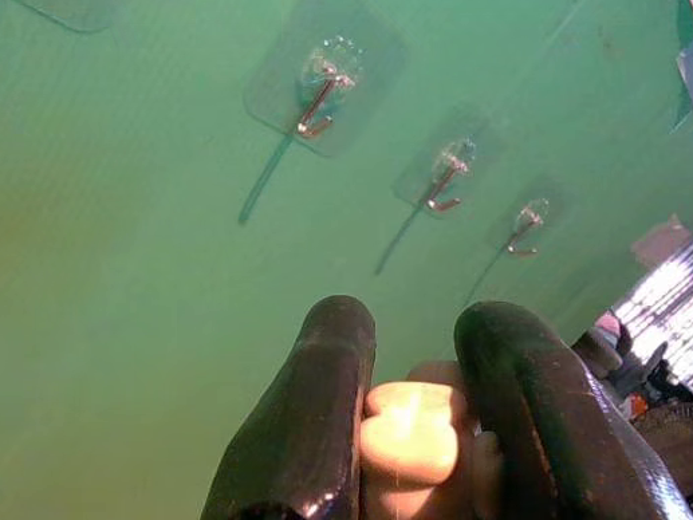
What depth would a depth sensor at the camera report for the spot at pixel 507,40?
Roughly 24.2 cm from the viewpoint.

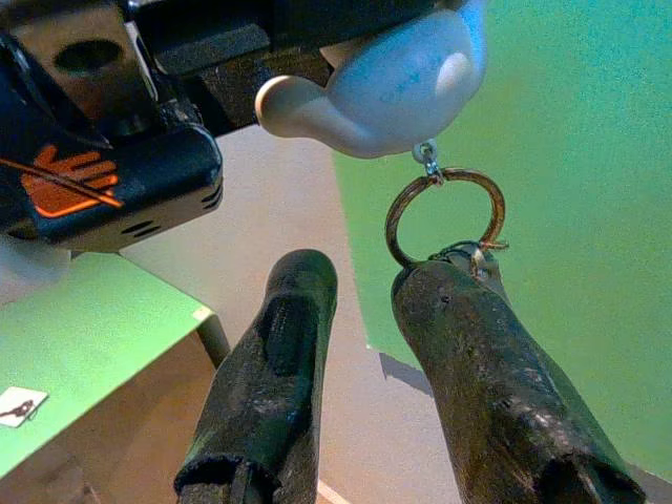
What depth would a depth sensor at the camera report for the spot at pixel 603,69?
Roughly 17.1 cm from the viewpoint.

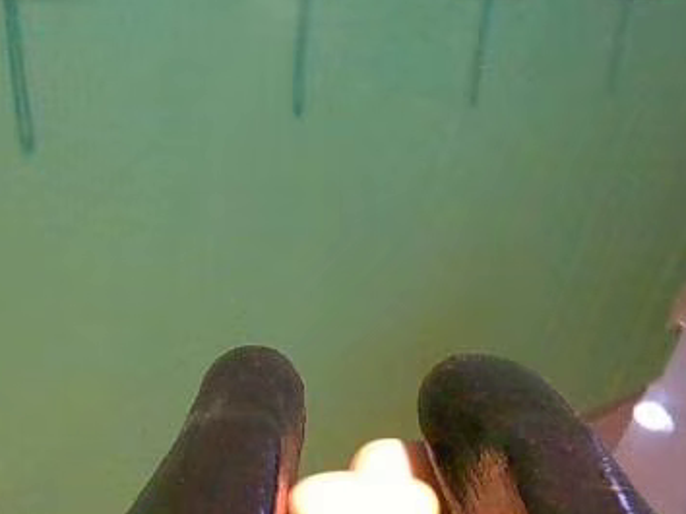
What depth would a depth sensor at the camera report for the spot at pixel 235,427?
Roughly 7.9 cm from the viewpoint.

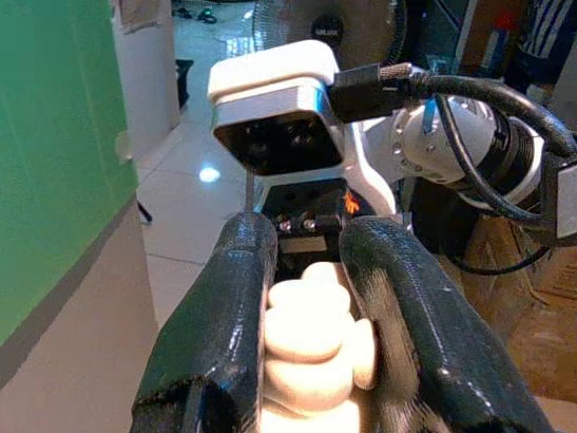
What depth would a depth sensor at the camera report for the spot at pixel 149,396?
Roughly 6.1 cm from the viewpoint.

